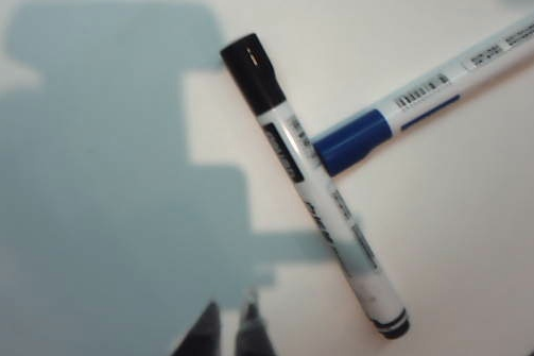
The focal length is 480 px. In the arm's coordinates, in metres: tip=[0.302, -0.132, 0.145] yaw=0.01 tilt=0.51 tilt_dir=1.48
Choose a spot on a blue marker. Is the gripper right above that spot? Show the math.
Blue marker: pixel (346, 143)
Spot straight below the gripper: (241, 214)
Offset right in the picture ~ 0.042 m
Offset up in the picture ~ 0.033 m
Picture right, in the arm's axes = (cos(yaw), sin(yaw)) = (cos(0.01), sin(0.01)) = (1.000, 0.010)
Picture up, in the arm's axes = (-sin(yaw), cos(yaw)) = (-0.010, 1.000)
Move = offset right * picture right + offset up * picture up = 0.042 * (1.000, 0.010) + 0.033 * (-0.010, 1.000) = (0.042, 0.033) m
Goal = tip + move = (0.302, -0.132) + (0.042, 0.033) = (0.344, -0.099) m
Length of the move = sqrt(0.042**2 + 0.033**2) = 0.053 m
Lined up (within 0.02 m)? 0.053 >= 0.02, so no
